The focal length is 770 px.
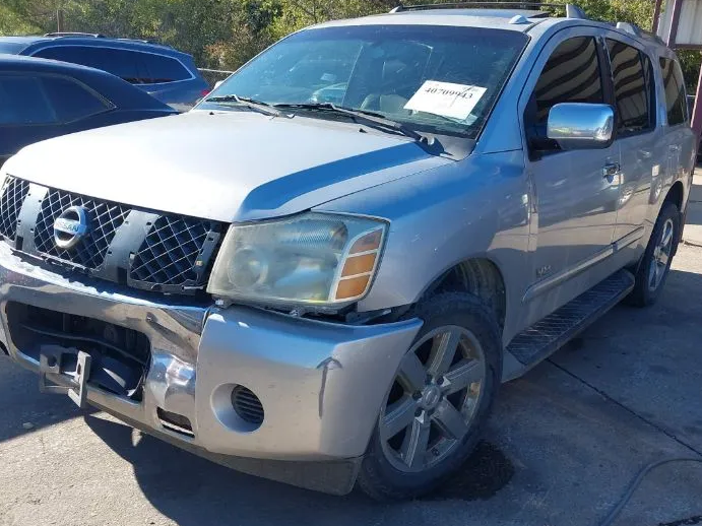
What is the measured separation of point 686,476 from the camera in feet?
11.4

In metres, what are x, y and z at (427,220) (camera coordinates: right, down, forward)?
(0.28, -0.15, 2.79)

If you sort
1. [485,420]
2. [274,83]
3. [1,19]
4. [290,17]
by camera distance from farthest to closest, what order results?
1. [1,19]
2. [290,17]
3. [274,83]
4. [485,420]

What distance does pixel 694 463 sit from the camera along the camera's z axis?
11.8 ft

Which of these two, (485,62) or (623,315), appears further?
(623,315)

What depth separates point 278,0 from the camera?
22.0m

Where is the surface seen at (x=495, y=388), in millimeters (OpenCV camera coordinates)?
(633, 550, 3366)

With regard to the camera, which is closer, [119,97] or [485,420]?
[485,420]

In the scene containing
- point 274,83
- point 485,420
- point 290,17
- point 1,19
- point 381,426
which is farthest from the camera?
point 1,19

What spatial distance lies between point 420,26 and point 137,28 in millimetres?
25082

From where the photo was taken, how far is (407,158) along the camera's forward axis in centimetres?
311

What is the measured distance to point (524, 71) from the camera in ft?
12.0

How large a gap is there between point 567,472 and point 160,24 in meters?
25.6

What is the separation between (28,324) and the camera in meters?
3.10

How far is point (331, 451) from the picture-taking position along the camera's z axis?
258 cm

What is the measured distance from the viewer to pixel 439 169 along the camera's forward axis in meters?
3.06

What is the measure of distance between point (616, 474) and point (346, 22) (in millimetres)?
2831

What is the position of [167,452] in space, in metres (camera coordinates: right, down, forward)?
(-0.82, 0.85, 3.50)

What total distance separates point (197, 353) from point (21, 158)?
1461 mm

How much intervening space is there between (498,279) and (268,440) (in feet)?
4.46

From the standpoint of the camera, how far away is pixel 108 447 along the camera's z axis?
355 centimetres

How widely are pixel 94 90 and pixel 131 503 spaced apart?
14.1 feet

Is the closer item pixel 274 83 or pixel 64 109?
pixel 274 83
